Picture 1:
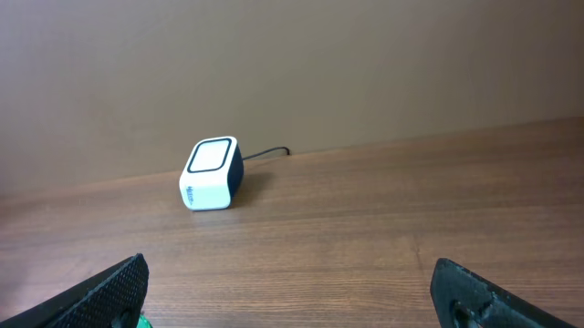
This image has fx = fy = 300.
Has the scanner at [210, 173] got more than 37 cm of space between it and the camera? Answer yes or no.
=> Yes
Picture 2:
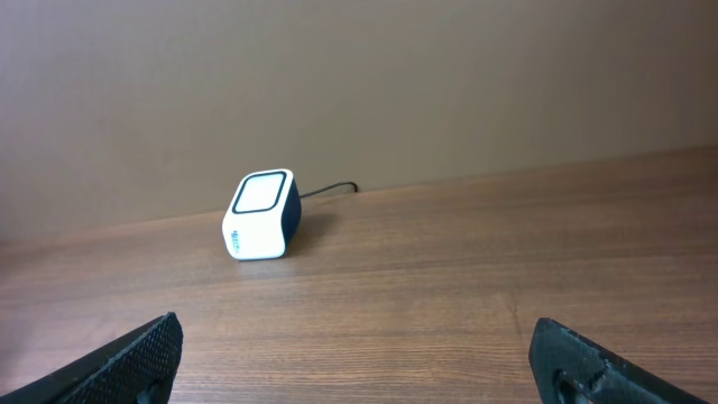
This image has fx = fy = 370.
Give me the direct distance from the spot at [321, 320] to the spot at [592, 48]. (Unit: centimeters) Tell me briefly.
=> ~51.5 cm
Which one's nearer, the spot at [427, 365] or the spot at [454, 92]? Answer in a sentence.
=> The spot at [427, 365] is closer.
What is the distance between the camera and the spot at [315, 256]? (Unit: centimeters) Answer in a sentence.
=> I'd say 49.1 cm.
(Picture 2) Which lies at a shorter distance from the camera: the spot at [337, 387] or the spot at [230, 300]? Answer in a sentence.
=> It's the spot at [337, 387].
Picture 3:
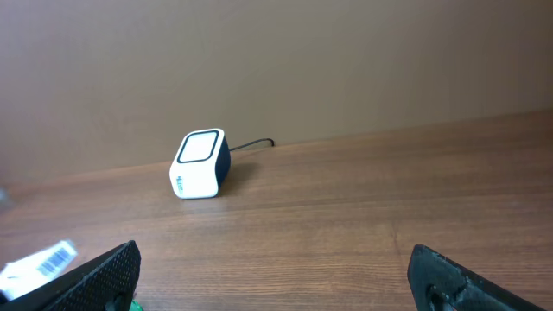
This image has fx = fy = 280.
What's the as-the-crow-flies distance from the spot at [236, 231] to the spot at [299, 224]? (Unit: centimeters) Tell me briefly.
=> About 9.2 cm.
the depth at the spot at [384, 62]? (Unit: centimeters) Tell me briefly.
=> Depth: 54.0 cm.
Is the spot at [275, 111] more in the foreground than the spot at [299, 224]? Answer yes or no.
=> No
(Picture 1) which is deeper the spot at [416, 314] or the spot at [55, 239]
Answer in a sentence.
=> The farther one is the spot at [55, 239].
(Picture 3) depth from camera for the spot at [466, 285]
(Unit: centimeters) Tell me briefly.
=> About 6.8 cm from the camera.
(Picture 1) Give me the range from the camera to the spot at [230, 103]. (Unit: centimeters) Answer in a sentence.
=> That's 61.3 cm.
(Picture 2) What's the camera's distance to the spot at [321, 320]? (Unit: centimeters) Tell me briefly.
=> Roughly 37.6 cm from the viewpoint.
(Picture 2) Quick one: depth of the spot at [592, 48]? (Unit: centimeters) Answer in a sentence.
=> It's 50.5 cm away.
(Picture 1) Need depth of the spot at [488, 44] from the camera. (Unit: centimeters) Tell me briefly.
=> Somewhere near 50.8 cm.
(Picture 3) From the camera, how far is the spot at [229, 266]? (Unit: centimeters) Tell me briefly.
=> Depth: 34.7 cm.
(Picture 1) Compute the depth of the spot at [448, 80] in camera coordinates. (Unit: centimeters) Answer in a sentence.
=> The depth is 54.3 cm.
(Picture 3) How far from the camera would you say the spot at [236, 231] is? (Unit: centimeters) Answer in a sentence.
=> It's roughly 40.5 cm from the lens.
